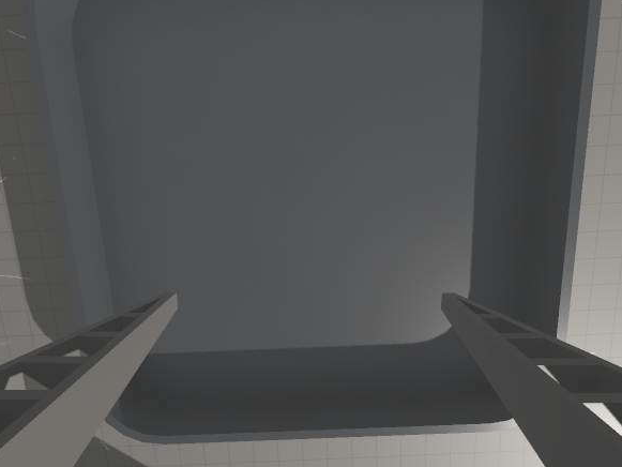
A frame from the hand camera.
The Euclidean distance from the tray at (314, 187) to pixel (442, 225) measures 3.6 inches.
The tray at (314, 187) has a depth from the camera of 10.2 inches.
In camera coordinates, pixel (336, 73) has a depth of 9.7 inches.
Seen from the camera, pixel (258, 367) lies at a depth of 11.2 inches.
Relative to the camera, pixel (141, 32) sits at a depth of 9.4 inches.
